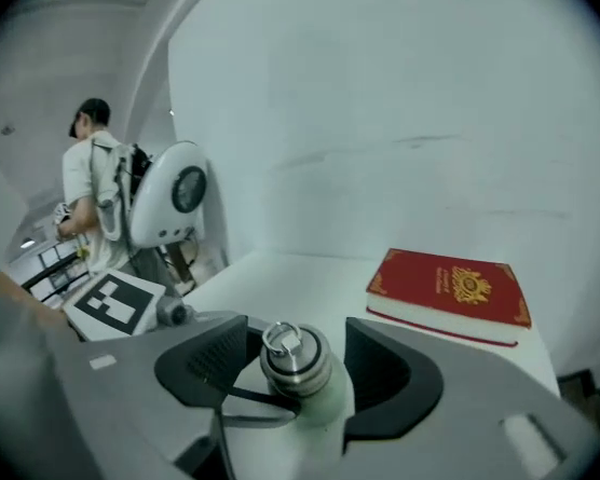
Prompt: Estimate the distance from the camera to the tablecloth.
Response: No tablecloth in view.

